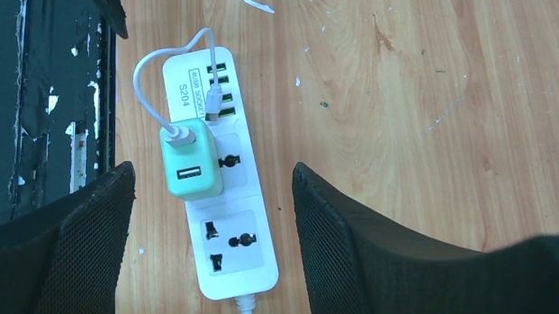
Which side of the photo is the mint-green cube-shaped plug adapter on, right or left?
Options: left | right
left
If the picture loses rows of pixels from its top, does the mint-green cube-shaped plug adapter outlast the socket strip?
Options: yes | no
no
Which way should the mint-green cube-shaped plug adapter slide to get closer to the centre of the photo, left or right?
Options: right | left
right
